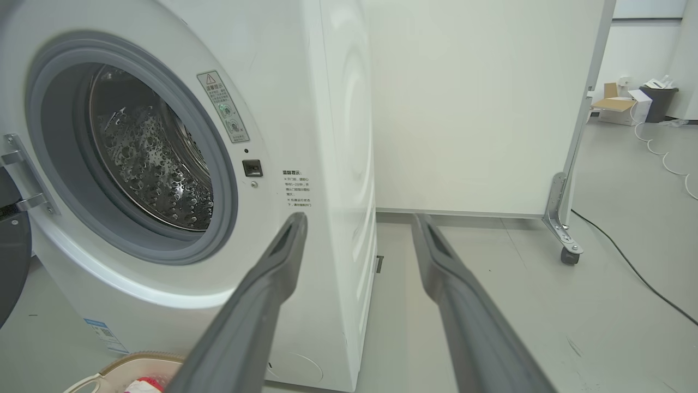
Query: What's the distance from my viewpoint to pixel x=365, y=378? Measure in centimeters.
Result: 52.2 cm.
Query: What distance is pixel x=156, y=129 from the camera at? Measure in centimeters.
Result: 58.3 cm.
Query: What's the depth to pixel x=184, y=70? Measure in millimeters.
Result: 275 mm.
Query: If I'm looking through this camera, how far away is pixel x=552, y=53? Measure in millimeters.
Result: 650 mm.
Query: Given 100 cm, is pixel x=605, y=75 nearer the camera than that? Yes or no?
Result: No.
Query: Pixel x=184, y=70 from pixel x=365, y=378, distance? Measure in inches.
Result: 23.1 in.
